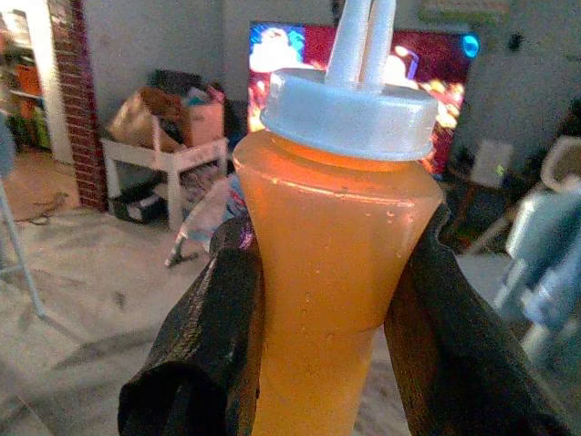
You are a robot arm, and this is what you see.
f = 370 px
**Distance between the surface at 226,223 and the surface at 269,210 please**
about 1 inch

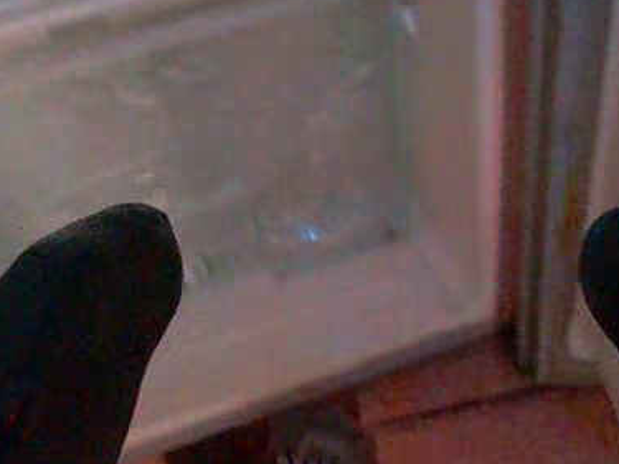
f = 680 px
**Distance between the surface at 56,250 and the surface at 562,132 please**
about 11 inches

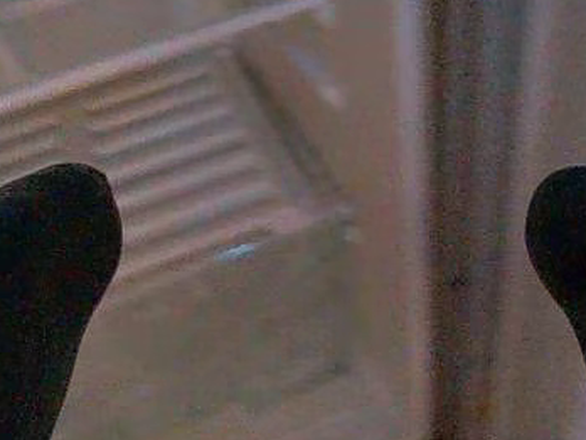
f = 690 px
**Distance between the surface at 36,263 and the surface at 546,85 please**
about 11 inches

